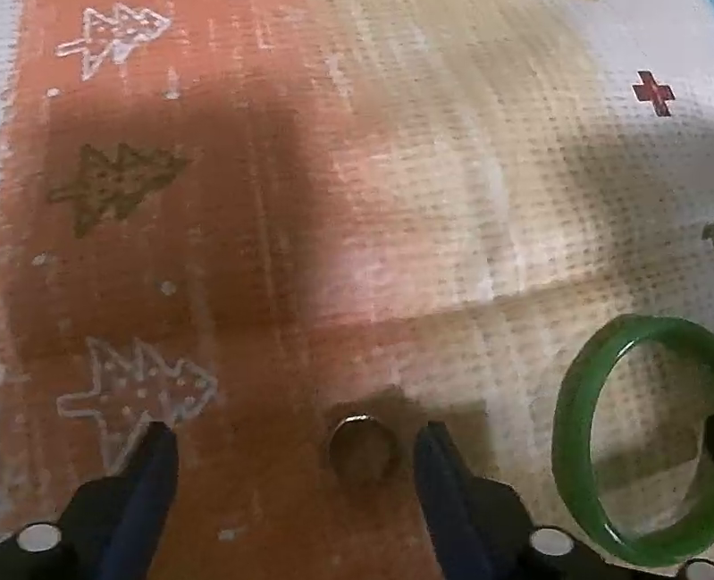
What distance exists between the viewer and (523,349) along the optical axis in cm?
14.4

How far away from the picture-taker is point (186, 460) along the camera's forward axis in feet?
0.412

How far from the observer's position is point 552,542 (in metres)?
0.075

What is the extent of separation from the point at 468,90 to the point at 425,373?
9.3cm

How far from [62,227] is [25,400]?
0.165 ft

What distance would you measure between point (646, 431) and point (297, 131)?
136mm

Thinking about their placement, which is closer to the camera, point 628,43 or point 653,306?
point 653,306

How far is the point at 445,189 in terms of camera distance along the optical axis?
0.514ft

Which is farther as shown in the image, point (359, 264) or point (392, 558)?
point (359, 264)

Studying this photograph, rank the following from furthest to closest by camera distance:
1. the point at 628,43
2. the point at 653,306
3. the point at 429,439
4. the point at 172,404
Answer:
the point at 628,43 → the point at 653,306 → the point at 172,404 → the point at 429,439

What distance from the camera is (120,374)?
13.0cm

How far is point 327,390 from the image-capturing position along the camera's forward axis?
13.6cm

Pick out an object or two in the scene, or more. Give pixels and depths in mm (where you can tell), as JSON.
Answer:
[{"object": "striped cloth", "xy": [375, 88], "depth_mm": 167}, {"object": "small metal ring", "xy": [359, 447]}]

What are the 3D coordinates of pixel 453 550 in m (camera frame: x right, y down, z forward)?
(0.018, 0.045, 0.086)

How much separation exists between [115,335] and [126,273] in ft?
0.056

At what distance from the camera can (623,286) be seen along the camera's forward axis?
152mm

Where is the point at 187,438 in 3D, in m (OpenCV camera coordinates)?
(-0.041, 0.037, 0.127)

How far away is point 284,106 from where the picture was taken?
0.532 feet
